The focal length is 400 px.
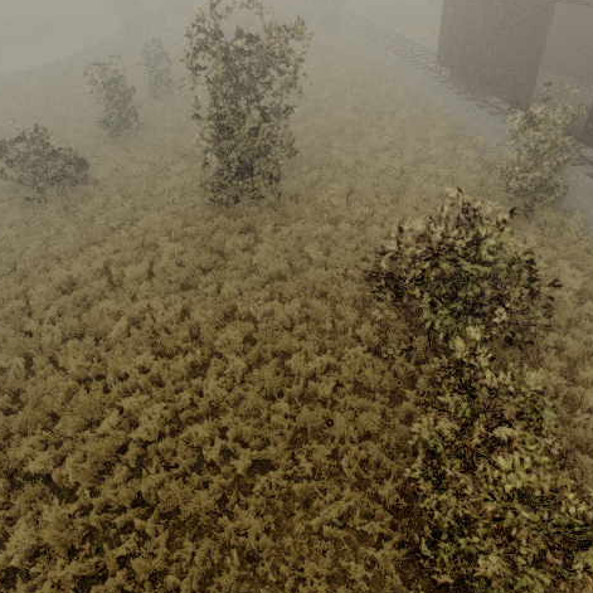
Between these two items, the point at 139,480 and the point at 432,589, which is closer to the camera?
the point at 432,589

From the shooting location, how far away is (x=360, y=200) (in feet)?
46.7

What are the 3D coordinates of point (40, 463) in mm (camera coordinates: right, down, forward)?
(-5063, 3260, 8182)

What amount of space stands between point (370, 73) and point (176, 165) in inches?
578

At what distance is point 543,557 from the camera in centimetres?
438

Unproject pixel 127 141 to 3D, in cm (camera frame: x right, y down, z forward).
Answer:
(-891, -821, 2023)

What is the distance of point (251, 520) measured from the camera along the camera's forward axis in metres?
6.86

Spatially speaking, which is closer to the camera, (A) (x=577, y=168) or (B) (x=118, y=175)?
(A) (x=577, y=168)

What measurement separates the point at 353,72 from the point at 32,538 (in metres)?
27.1

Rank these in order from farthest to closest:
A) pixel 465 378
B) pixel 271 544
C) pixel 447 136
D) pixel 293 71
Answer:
pixel 447 136, pixel 293 71, pixel 271 544, pixel 465 378

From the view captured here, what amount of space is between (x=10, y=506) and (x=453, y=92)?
75.4ft

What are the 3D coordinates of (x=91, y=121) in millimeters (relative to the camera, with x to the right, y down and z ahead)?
(-12629, -10798, 23401)

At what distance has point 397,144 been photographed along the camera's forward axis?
16547 millimetres

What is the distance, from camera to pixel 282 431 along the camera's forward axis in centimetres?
793

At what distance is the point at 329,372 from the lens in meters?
9.14

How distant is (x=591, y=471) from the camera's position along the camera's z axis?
22.8 ft

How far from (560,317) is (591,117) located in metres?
6.89

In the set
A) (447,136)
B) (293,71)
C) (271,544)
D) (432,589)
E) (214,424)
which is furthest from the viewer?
(447,136)

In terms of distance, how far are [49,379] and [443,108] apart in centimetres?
1930

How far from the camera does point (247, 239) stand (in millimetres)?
12701

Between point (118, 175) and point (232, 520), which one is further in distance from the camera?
point (118, 175)

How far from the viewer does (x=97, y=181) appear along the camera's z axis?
17.6m
